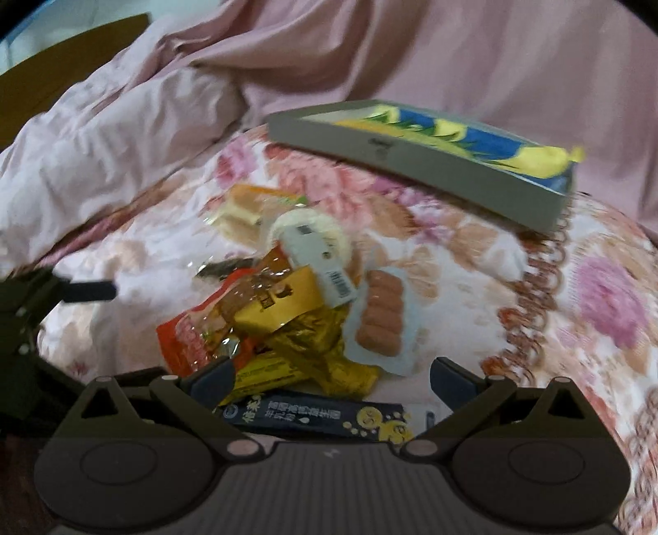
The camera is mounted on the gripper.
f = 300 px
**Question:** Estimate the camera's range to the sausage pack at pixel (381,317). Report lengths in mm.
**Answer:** 211 mm

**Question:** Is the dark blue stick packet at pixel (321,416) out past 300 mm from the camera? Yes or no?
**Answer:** no

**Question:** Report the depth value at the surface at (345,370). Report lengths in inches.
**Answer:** 7.9 in

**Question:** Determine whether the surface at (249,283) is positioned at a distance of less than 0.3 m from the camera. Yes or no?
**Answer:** yes

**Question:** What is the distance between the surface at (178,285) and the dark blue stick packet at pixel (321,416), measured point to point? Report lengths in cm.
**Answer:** 20.2 cm

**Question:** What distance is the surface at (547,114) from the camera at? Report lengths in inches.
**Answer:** 14.0 in

